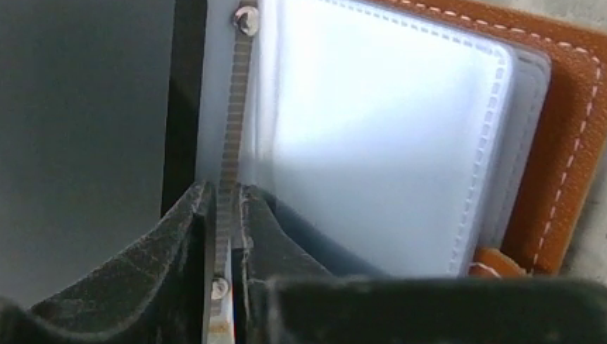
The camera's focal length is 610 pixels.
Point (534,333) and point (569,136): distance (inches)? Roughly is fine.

Roughly 3 in in a straight line.

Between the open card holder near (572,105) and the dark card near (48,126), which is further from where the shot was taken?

The dark card lies farther out.

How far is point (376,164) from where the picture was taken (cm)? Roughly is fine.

Depth: 11 cm.

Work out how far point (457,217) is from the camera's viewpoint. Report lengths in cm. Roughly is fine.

Its depth is about 10 cm.

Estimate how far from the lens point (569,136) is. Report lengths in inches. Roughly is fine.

Around 4 in.

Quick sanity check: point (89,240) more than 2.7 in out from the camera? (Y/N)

Y.

